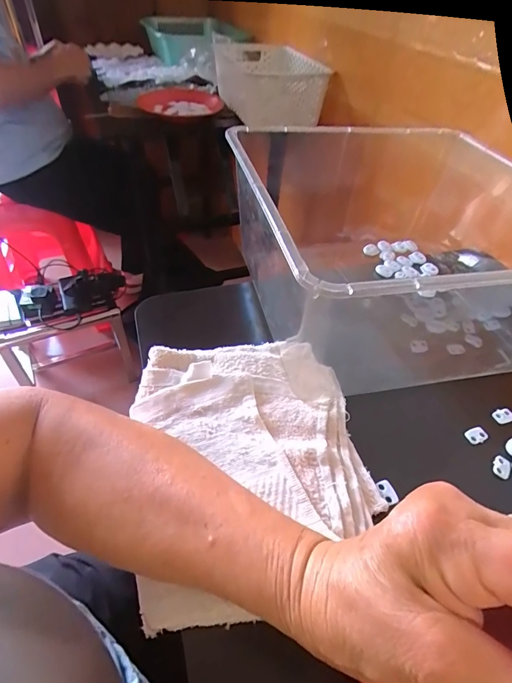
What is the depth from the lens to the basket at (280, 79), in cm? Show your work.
Edges: (216, 72), (332, 72)
True size across the line of sight ≈ 30.3 cm
Apparent size = 332 - 216 = 116 px
Focal length ≈ 380 px
Distance from the camera = focal length * true size / apparent size = 380 * 30.3 / 116 = 99.3 cm
